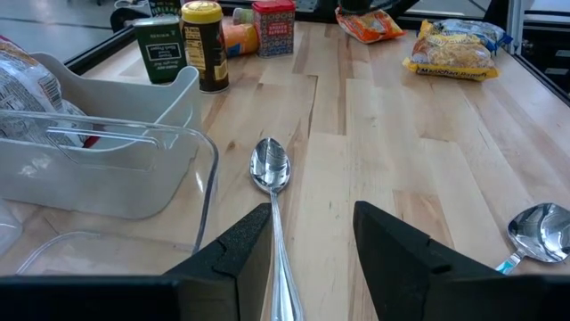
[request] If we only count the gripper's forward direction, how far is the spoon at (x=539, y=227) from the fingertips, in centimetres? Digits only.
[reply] 10.1
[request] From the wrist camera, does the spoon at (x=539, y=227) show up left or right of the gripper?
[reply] right
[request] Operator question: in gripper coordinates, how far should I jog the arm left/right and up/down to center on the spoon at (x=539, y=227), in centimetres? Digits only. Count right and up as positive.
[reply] [19.1, -7.1]
